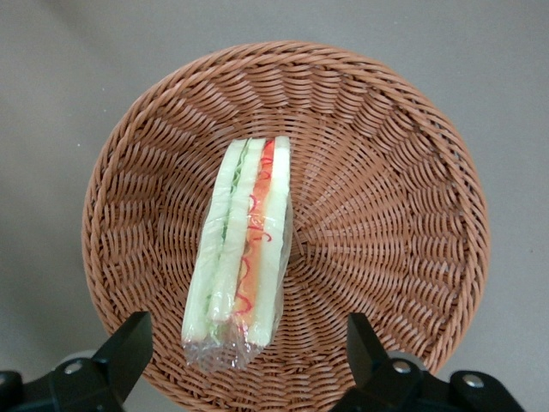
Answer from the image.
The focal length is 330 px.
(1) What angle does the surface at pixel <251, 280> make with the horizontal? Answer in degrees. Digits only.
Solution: 42
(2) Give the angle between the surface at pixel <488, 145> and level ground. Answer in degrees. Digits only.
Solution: 0
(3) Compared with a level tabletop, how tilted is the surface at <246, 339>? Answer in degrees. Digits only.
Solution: 12
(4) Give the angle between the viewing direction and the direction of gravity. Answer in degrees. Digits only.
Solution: 8
